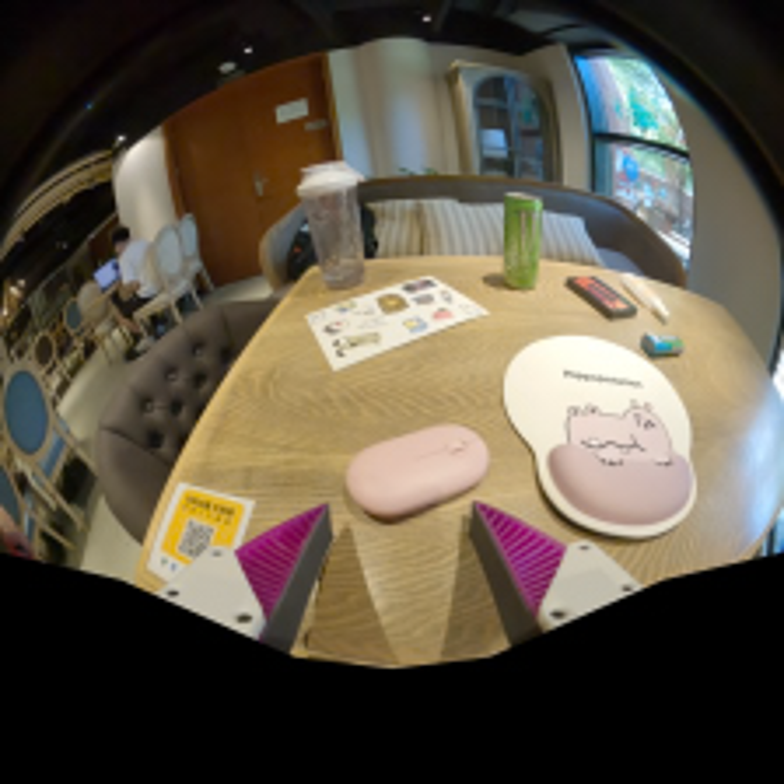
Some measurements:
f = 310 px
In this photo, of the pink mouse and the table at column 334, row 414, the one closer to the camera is the pink mouse.
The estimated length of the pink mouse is 10.4 cm.
